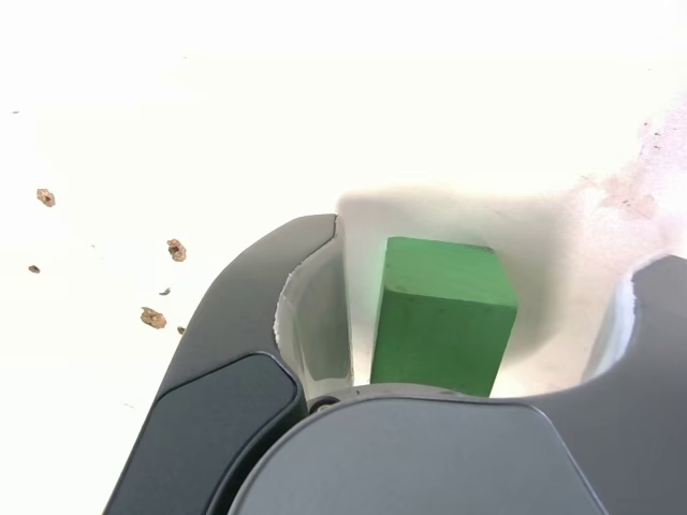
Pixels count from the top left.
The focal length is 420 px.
| the green cube at column 442, row 318 camera depth | 12.7 centimetres |
| the spot at pixel column 427, row 250 camera depth | 15.0 centimetres |
| the spot at pixel column 73, row 129 camera depth | 15.4 centimetres |
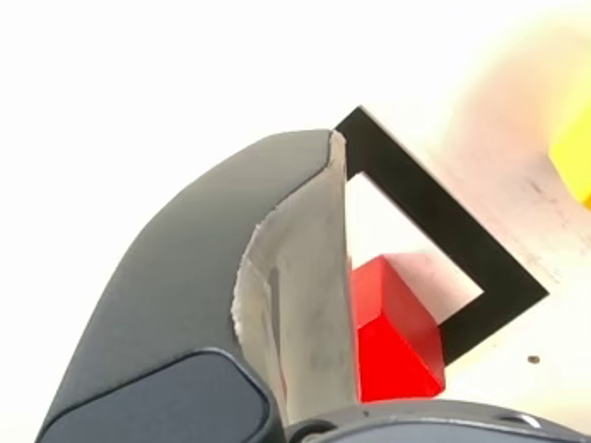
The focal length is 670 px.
| the spot at pixel column 183, row 310 camera depth | 8.0 centimetres |
| the spot at pixel column 217, row 365 camera depth | 7.3 centimetres |
| the spot at pixel column 258, row 79 camera depth | 23.1 centimetres |
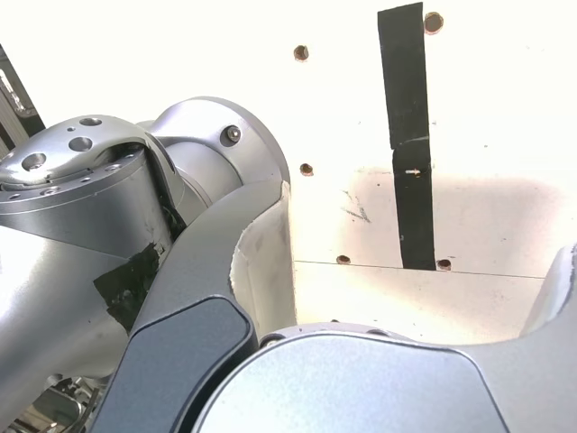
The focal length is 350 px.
| the spot at pixel column 320, row 110 camera depth | 19.6 centimetres |
| the strip at column 411, row 144 camera depth | 18.7 centimetres |
| the spot at pixel column 309, row 306 camera depth | 28.3 centimetres |
